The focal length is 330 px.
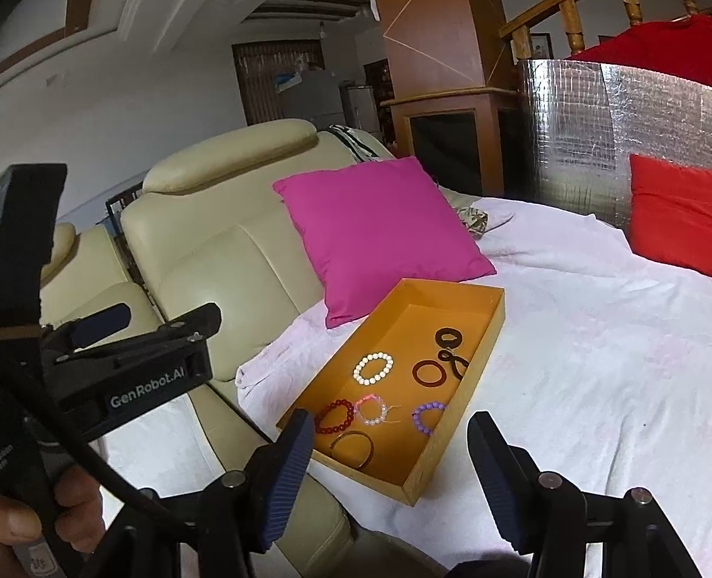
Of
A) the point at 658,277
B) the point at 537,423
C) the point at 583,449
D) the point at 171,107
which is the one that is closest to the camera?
the point at 583,449

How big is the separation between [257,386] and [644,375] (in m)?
0.672

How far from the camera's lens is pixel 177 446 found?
0.440 m

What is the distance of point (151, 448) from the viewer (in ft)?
1.439

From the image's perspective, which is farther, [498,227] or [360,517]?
[498,227]

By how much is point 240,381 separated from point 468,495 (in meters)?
0.471

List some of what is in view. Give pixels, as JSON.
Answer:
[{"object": "foil panel", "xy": [650, 129]}]

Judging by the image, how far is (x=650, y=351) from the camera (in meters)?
0.366

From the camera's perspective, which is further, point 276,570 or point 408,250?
point 408,250

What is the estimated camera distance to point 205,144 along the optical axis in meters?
0.742

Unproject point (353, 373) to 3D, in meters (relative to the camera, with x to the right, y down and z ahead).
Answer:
(-0.005, 0.136, 0.515)

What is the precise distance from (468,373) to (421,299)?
0.246 metres

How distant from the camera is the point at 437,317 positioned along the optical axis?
58.1 cm

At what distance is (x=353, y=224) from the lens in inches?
26.23

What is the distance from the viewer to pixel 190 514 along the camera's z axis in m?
0.068

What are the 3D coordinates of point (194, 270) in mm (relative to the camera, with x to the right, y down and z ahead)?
(-349, -48, 650)

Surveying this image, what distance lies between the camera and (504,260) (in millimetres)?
765

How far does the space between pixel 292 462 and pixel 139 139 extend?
4.184 metres
